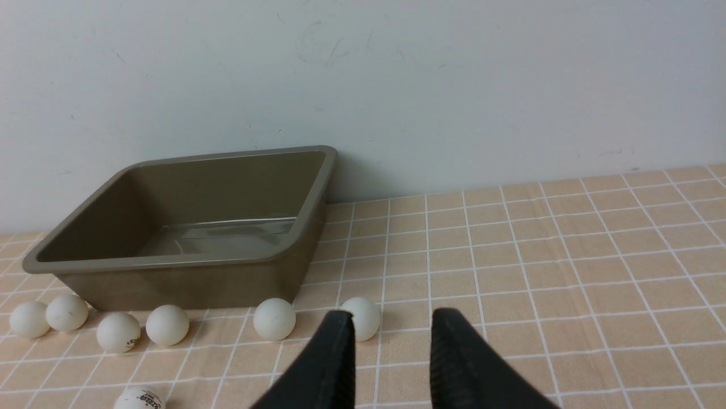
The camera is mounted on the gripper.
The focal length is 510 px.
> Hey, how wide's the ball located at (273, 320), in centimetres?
3.9 centimetres
